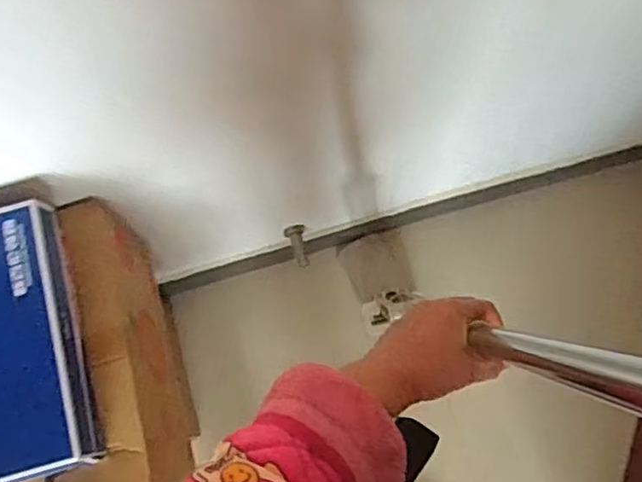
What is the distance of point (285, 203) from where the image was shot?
113.7 centimetres

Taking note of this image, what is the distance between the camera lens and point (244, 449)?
36.8cm

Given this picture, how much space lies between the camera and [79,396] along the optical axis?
2.299 feet

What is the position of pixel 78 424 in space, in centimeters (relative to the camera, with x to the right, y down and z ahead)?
(-26.6, 20.1, 67.8)

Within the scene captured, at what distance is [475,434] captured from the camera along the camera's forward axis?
4.019 feet

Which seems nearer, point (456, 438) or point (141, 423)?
point (141, 423)

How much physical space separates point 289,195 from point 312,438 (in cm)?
75.9

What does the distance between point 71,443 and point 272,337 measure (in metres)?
0.752

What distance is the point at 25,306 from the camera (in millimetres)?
714

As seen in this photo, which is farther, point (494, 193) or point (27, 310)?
point (494, 193)

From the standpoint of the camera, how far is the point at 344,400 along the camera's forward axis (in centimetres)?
38.9

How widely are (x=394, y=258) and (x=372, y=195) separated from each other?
22.0 centimetres

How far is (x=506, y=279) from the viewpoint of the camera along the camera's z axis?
4.959 ft

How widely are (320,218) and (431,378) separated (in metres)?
0.762

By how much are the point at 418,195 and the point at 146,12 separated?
2.078 ft

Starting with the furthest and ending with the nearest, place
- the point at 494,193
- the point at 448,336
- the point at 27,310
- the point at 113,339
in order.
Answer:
1. the point at 494,193
2. the point at 113,339
3. the point at 27,310
4. the point at 448,336

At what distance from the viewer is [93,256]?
2.756 feet

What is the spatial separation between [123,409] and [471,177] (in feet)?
2.721

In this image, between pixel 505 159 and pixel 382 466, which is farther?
pixel 505 159

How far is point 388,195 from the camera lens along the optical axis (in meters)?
1.216

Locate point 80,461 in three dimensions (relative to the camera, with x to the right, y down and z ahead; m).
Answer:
(-0.264, 0.241, 0.679)

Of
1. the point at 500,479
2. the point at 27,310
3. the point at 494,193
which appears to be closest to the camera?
the point at 27,310

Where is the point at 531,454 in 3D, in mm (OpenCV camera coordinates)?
(389, 395, 1177)
